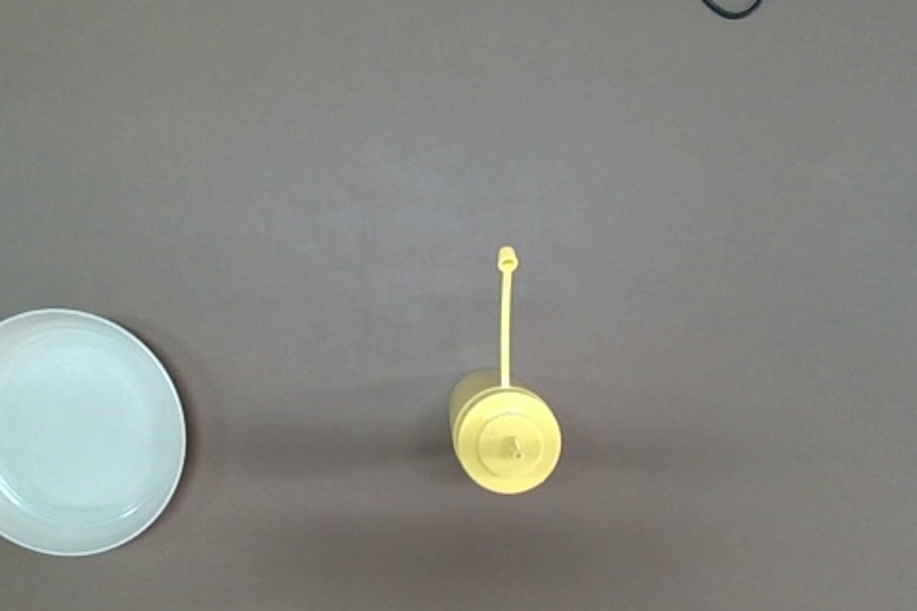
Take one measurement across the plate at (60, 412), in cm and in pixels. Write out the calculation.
Physical span ≈ 19.6 cm
Edges: (63, 311), (63, 554)
Apparent span = 554 − 311 = 243 px
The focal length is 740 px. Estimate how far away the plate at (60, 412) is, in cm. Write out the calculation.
Distance from the camera = focal length × physical span / apparent span = 740 × 19.6 / 243 = 59.7 cm
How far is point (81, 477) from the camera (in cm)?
60.6
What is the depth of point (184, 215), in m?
0.585
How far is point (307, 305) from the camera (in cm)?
59.1
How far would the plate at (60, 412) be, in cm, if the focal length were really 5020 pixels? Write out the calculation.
Distance from the camera = focal length × physical span / apparent span = 5020 × 19.6 / 243 = 404.9 cm
